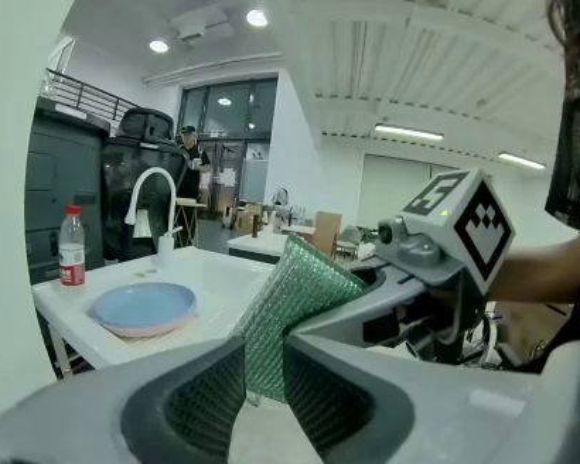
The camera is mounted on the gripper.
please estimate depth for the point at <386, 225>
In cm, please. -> Its depth is about 18.7 centimetres.
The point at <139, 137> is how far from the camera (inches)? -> I'd estimate 35.0 inches.
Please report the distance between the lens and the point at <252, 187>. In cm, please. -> Roughly 590.9 centimetres.
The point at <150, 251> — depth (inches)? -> I'd say 43.1 inches.
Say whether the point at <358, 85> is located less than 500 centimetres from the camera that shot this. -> yep
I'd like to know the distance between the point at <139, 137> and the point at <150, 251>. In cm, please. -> Approximately 64.2 centimetres.
